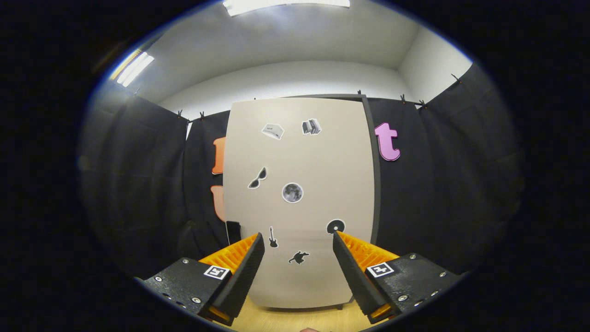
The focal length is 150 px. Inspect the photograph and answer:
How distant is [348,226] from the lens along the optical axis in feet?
1.01

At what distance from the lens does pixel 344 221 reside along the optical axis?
311 millimetres

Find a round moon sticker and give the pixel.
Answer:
[292,192]

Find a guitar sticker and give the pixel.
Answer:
[272,239]

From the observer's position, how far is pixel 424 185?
0.62 m

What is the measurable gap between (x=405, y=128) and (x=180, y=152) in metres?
1.47

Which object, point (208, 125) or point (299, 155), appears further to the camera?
point (208, 125)

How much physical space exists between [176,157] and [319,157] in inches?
39.64

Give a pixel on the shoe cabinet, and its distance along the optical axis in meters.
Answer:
[369, 152], 0.329 meters

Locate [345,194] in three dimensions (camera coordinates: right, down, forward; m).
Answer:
(0.101, 0.056, 0.319)

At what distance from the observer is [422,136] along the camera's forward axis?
2.117 ft

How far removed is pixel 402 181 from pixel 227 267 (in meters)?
0.83

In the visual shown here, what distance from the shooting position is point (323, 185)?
32.2 cm

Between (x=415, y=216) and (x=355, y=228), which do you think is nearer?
(x=355, y=228)

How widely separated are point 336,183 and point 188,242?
3.674 ft

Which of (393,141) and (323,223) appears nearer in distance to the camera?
(323,223)

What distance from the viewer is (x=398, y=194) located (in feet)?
2.14

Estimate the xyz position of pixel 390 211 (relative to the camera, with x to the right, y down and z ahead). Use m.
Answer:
(0.469, 0.232, 0.651)

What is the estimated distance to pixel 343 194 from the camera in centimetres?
31.9

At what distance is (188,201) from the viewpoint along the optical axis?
827 mm
